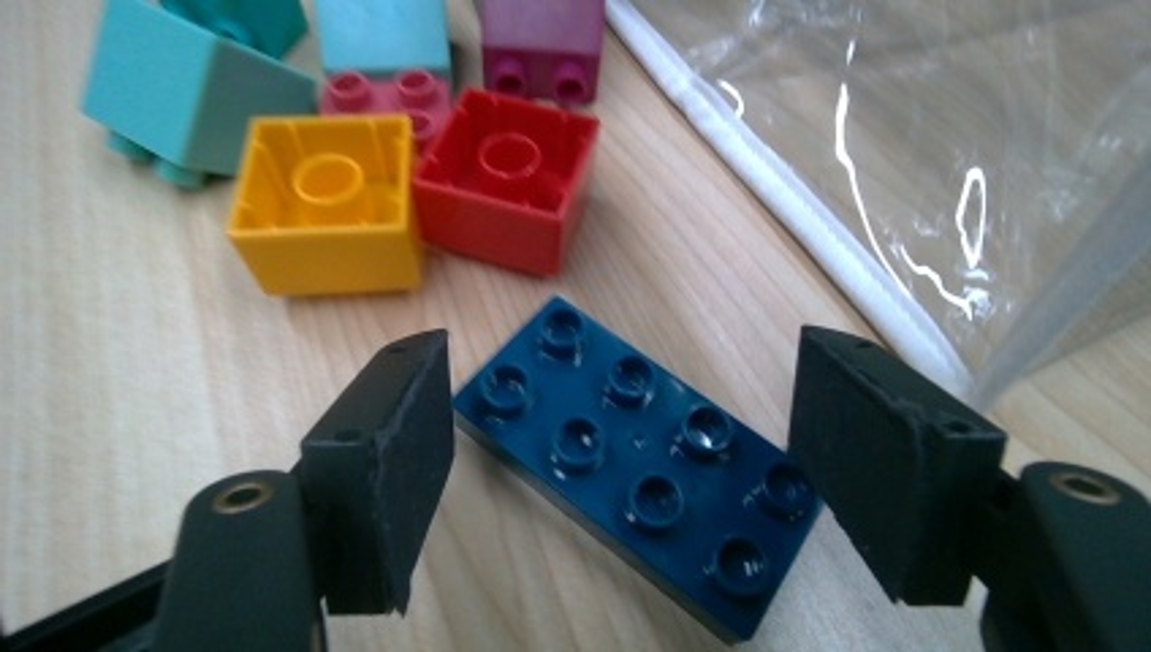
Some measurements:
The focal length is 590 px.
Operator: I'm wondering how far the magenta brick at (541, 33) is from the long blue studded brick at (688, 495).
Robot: Around 11.9 cm
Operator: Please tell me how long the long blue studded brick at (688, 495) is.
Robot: Around 5.9 cm
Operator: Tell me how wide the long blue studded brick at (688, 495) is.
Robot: Around 3.0 cm
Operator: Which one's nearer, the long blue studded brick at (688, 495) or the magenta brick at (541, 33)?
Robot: The long blue studded brick
